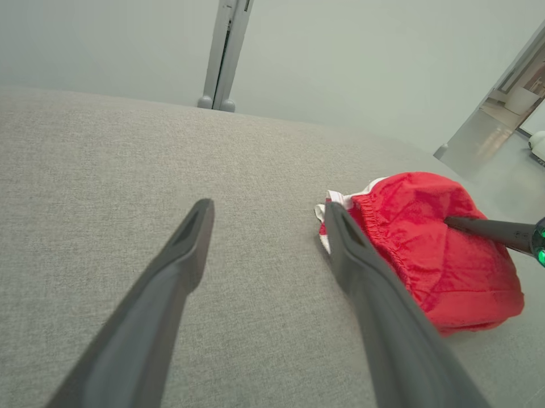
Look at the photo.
The spot at column 152, row 213 sits 0.235 m from the camera.
Depth comparison of the spot at column 187, row 276 and the spot at column 275, row 196: the farther is the spot at column 275, row 196.
The vector from the spot at column 242, row 282 to the spot at column 152, row 213 has a length of 0.097 m.
The spot at column 19, row 290 sits 0.162 m from the camera.
The camera is separated from the spot at column 534, row 27 by 0.921 m.
Of the spot at column 382, row 58 and the spot at column 242, row 282, nearest the camera position is the spot at column 242, row 282.
The estimated distance from the spot at column 534, row 27 to the spot at column 382, row 58 is 0.604 m.
